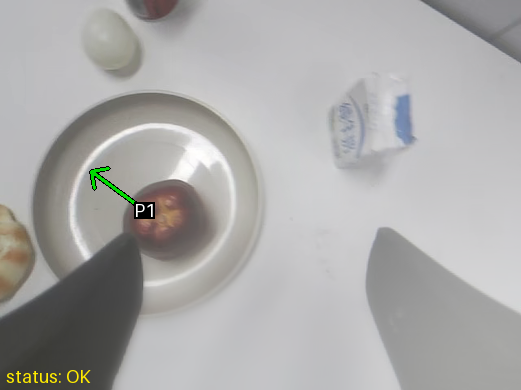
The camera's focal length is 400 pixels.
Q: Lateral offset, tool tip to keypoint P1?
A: That's 152 millimeters left.
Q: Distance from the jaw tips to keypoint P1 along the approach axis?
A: Close to 248 millimeters.
